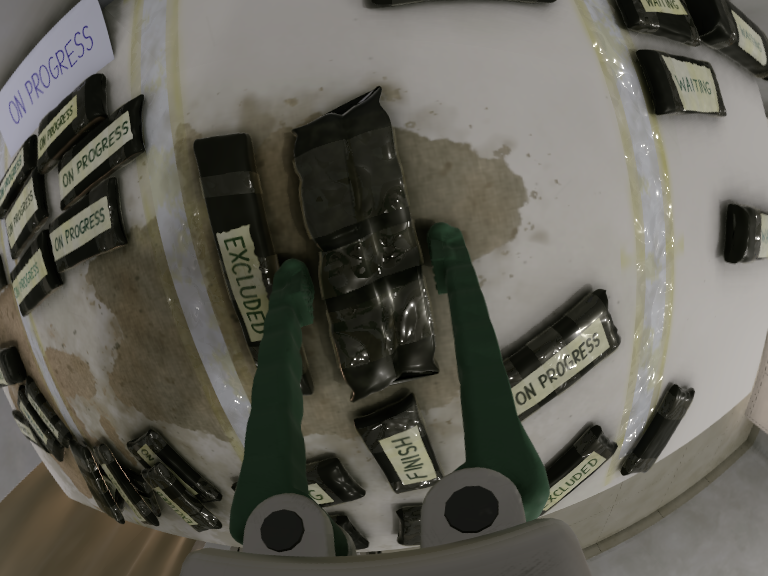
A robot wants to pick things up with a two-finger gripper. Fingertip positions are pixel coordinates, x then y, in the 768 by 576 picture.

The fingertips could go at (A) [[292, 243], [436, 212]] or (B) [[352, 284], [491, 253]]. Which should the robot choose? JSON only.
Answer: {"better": "A", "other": "finger_hits_object"}

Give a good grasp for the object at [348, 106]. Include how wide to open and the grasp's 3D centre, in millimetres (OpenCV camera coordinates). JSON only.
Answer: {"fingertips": [[305, 259], [434, 232]], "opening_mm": 73, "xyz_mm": [-8, -23, 170]}

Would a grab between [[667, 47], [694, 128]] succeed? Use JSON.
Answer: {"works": true}

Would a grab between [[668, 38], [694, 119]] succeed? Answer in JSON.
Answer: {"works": false, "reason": "blocked"}

